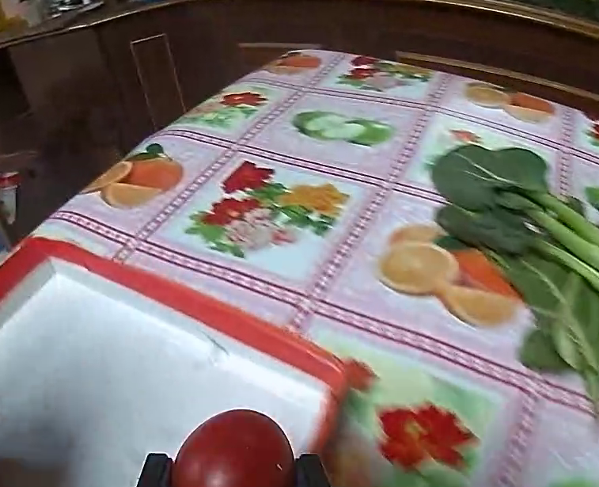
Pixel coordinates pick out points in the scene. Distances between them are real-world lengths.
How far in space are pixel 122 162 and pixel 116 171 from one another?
1.5 cm

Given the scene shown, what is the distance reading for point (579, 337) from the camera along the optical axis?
0.208 meters

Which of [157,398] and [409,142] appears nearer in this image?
[157,398]

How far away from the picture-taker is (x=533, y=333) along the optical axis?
8.76 inches

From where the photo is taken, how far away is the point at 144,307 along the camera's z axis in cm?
23.9

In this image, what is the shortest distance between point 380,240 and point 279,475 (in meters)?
0.199

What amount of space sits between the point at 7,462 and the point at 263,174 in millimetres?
249

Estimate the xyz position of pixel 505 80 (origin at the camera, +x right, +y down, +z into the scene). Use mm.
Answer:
(457, -375, 971)

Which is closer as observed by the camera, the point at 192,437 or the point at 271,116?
the point at 192,437

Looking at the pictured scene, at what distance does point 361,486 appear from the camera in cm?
17.2

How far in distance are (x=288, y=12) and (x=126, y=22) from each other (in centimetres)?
42.8

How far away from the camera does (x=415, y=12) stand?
0.981 meters

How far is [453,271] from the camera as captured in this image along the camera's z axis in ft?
0.862

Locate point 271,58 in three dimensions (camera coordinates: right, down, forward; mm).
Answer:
(-58, -485, 1211)

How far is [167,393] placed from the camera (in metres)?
0.206

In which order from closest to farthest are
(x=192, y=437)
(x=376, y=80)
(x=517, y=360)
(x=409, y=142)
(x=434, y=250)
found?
1. (x=192, y=437)
2. (x=517, y=360)
3. (x=434, y=250)
4. (x=409, y=142)
5. (x=376, y=80)

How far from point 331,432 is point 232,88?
370 millimetres

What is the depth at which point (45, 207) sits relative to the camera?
898 mm

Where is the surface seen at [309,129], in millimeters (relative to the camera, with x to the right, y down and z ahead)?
(10, -94, 394)

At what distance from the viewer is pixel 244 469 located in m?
0.097

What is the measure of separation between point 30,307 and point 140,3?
3.947ft

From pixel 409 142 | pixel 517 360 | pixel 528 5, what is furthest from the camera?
pixel 528 5

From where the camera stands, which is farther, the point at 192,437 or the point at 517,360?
the point at 517,360
